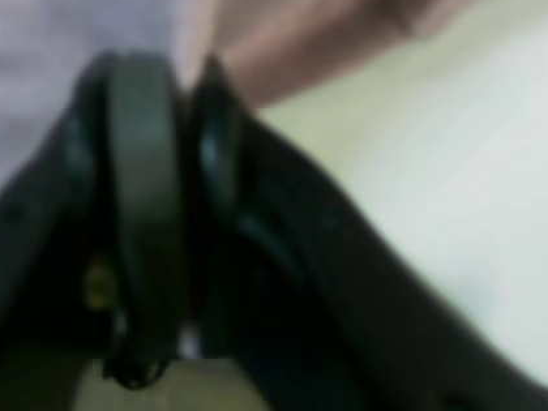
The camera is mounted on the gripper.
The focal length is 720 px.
Under 2 inches from the camera, pixel (351, 367)? Answer yes or no.
no
How much distance separates the camera from pixel (30, 195)?
Approximately 3.4 inches.
How much distance separates the camera from pixel (499, 409)?
Its depth is about 2.5 inches.
the depth at pixel (144, 268)?
3.7 inches, roughly.
